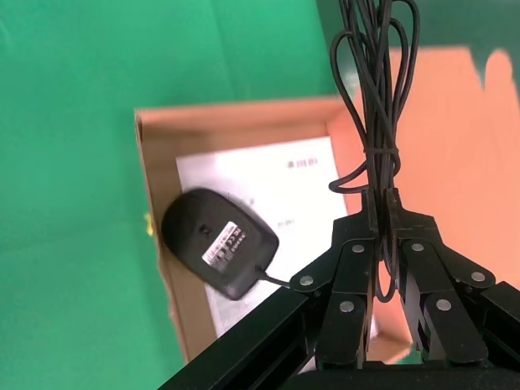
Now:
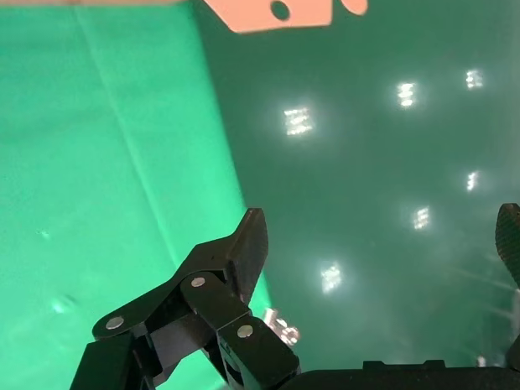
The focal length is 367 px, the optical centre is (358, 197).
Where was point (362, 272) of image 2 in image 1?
out of view
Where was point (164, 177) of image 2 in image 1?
out of view
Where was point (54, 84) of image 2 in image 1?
out of view
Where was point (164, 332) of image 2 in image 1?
on the gripper
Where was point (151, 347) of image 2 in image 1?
on the gripper
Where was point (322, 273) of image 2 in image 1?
out of view
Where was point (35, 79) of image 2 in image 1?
out of view
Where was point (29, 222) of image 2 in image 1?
out of view
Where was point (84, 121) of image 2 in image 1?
out of view
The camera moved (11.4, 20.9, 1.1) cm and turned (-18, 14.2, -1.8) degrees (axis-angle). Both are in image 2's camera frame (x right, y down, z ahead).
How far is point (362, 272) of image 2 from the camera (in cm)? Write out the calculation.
Match in image 1: out of view, so can't triangulate
Depth by eye ~ 65.0 cm
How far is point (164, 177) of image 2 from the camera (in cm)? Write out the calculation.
Match in image 1: out of view, so can't triangulate
Depth by eye ~ 39.6 cm
